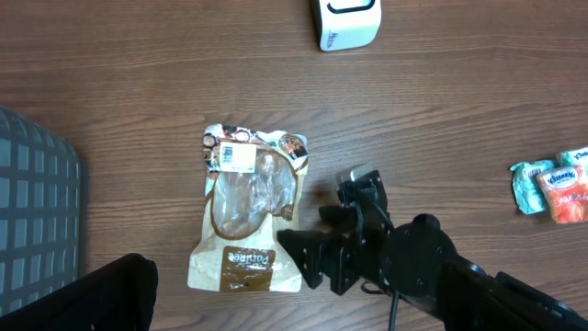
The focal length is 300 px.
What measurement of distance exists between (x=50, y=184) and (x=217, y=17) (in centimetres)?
32.9

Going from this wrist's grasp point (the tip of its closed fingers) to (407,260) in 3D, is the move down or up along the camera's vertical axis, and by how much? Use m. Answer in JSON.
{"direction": "down", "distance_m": 0.039}

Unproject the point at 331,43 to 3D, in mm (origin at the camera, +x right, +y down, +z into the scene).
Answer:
(53, -188, 455)

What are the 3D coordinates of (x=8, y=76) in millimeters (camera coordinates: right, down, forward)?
(-420, -131, 431)

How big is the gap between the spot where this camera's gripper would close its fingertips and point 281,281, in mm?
346

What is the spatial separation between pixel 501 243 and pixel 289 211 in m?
0.331

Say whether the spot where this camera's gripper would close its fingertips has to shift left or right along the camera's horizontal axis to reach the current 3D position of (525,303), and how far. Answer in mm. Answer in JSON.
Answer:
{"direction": "right", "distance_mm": 52}

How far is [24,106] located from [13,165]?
223mm

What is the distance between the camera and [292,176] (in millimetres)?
435

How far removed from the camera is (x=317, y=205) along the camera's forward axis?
44.2 cm

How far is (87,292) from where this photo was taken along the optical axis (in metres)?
0.069

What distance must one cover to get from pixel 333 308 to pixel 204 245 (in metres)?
0.203

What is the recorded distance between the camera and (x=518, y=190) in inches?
18.11

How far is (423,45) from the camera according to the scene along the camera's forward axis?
492mm

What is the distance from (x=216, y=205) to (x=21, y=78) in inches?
13.50

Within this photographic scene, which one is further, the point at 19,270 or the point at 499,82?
the point at 499,82

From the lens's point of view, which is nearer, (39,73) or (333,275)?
(333,275)

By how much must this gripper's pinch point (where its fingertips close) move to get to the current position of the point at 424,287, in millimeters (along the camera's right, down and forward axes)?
(93, 54, 119)

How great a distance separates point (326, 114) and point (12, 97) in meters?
0.460

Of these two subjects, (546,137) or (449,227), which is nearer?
(449,227)

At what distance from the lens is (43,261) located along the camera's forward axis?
31.1cm

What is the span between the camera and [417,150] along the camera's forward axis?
0.466m

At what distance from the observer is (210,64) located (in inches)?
18.05

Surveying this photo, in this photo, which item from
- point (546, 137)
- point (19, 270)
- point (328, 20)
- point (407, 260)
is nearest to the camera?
point (407, 260)

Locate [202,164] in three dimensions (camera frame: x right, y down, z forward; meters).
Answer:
(-0.137, -0.003, 0.437)

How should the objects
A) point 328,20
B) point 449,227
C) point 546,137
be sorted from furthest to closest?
1. point 546,137
2. point 449,227
3. point 328,20

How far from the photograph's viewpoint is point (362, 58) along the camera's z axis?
18.90 inches
